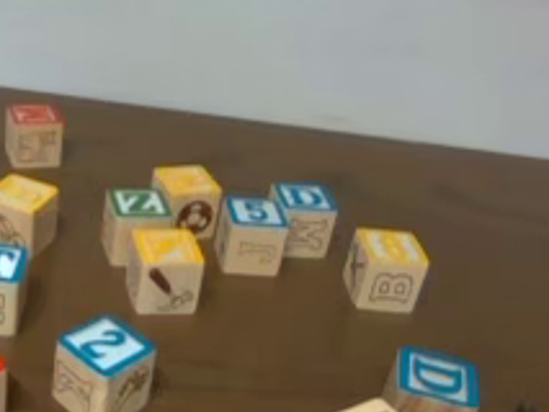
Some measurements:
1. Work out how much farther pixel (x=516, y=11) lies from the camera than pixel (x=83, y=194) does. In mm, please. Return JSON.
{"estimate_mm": 123}
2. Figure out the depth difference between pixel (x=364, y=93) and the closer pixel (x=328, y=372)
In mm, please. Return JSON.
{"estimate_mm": 239}
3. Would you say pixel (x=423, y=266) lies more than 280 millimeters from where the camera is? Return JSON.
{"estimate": true}
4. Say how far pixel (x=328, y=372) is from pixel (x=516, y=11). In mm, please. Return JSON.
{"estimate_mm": 329}
